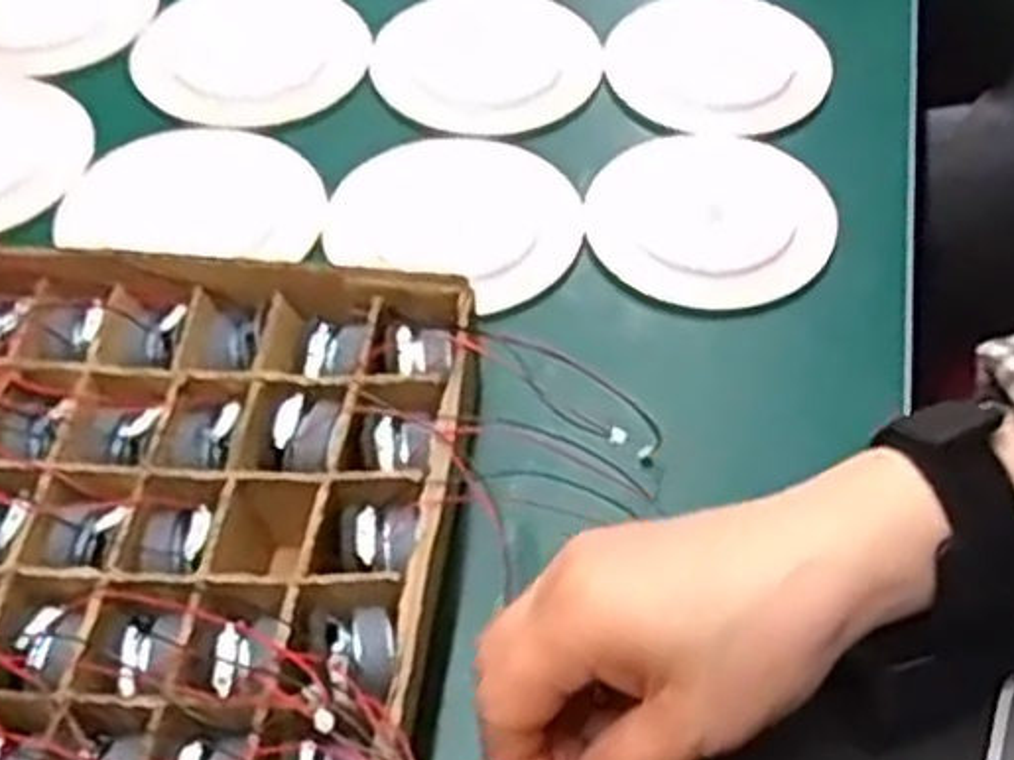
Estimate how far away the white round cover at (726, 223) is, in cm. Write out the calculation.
Edge pixels: (584, 223), (839, 223)
Actual span: about 10.6 cm
Span in the image = 839 - 584 = 255 px
Focal length: about 1290 px
Distance from the camera = focal length * actual span / span in the image = 1290 * 10.6 / 255 = 53.6 cm
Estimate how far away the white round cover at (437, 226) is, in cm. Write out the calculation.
Edge pixels: (323, 230), (584, 230)
Actual span: about 10.7 cm
Span in the image = 584 - 323 = 261 px
Distance from the camera = focal length * actual span / span in the image = 1290 * 10.7 / 261 = 52.9 cm
